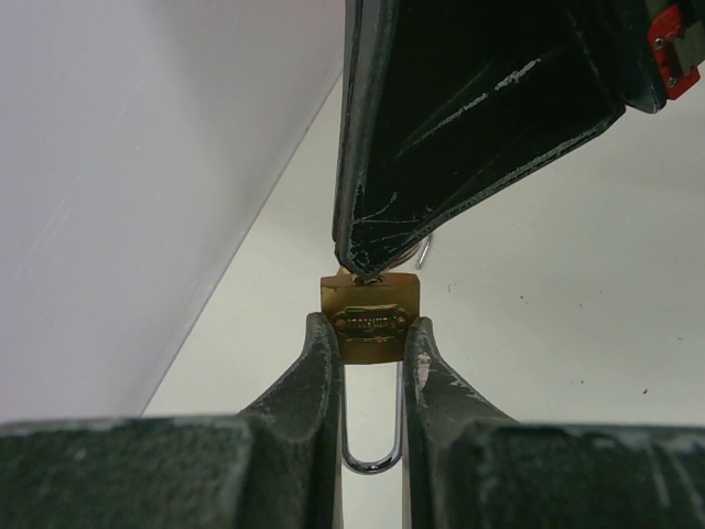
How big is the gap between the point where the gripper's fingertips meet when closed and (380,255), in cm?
2.7

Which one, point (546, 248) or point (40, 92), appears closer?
point (546, 248)

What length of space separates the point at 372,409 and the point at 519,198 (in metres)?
0.463

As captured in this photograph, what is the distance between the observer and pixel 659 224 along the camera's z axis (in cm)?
40.1

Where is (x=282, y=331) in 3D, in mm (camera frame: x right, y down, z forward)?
(-92, 89, 639)

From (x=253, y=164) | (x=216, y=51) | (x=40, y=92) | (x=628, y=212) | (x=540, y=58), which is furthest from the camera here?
(x=253, y=164)

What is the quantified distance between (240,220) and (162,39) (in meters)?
0.283

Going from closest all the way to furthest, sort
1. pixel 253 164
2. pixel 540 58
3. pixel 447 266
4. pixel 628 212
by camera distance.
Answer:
pixel 540 58, pixel 628 212, pixel 447 266, pixel 253 164

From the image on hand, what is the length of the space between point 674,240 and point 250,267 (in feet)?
1.837

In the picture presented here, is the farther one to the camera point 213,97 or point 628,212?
point 213,97

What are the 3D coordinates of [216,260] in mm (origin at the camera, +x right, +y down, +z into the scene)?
(-220, -6, 793)

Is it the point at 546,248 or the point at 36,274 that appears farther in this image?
the point at 36,274

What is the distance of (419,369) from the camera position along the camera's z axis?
100 millimetres

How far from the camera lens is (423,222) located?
0.426ft

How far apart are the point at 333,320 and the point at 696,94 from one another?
0.475 m

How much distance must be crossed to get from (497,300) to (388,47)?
1.316 ft

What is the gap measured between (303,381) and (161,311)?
722mm

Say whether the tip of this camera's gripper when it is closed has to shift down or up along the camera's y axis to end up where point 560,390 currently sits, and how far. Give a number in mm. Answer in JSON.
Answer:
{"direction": "down", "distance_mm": 89}

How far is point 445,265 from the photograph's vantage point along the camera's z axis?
1.717 ft

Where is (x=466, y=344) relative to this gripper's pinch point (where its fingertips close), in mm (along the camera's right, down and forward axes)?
(106, 61, 319)

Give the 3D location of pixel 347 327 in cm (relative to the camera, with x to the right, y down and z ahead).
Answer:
(-0.1, 1.8, 13.7)

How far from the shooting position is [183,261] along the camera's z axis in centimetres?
76.0

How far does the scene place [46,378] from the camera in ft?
2.224

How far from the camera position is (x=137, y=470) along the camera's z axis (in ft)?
0.107

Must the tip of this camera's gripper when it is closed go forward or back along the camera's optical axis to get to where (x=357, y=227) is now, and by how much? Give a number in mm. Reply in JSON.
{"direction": "back", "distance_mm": 22}

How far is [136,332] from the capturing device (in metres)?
0.739

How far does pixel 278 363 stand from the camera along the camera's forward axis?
24.44 inches
